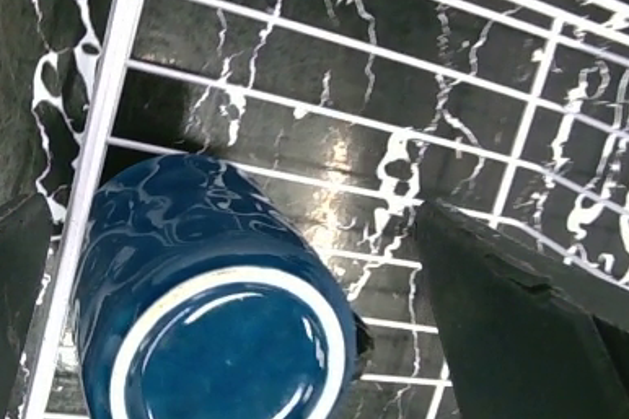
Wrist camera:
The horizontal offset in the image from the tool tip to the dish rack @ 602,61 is 20 cm right.
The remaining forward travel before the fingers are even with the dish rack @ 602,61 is 17 cm.
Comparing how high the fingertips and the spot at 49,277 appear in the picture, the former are higher.
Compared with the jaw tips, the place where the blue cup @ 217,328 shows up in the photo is lower.
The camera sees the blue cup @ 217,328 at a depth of 18 cm.
